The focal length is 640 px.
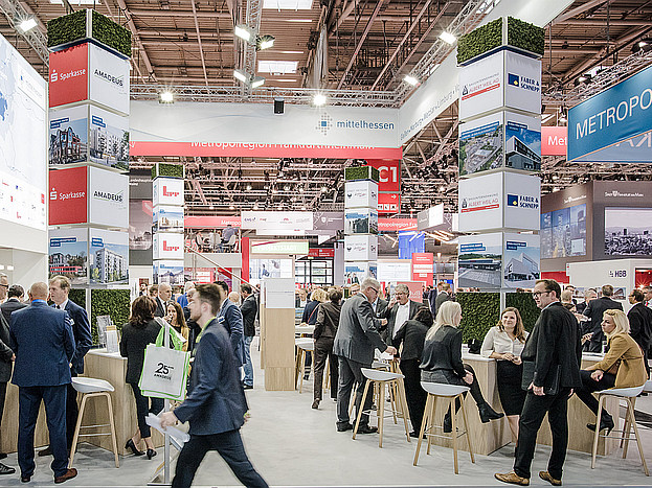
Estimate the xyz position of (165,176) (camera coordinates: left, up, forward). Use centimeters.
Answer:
(304, 129, 1220)

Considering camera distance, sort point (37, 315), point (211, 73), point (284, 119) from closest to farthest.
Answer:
point (37, 315) < point (284, 119) < point (211, 73)

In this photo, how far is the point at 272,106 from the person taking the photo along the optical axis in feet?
39.8

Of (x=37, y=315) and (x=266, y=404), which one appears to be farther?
(x=266, y=404)

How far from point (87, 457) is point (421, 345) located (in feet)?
9.27

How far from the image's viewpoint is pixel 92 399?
5247mm

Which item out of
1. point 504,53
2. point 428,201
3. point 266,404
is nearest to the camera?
point 504,53

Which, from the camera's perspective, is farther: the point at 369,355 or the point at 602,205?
the point at 602,205

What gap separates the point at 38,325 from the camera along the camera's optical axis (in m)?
4.35

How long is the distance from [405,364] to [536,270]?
5.02ft

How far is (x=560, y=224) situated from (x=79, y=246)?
16558mm

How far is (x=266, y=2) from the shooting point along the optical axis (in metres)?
10.0

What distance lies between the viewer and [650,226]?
55.9 ft

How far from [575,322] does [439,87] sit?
21.2 ft

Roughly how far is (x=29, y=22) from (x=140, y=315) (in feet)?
22.2

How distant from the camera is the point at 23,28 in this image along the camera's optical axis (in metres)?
9.56

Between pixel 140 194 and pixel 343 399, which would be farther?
pixel 140 194

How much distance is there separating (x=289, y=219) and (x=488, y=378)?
14007mm

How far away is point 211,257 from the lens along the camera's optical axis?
21.0 meters

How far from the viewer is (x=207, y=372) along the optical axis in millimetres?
2985

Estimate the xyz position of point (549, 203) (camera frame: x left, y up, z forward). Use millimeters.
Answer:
(-7080, 1290, 20144)

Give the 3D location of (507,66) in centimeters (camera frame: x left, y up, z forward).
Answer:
(-163, 160, 573)

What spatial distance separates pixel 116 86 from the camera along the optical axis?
5.88 m
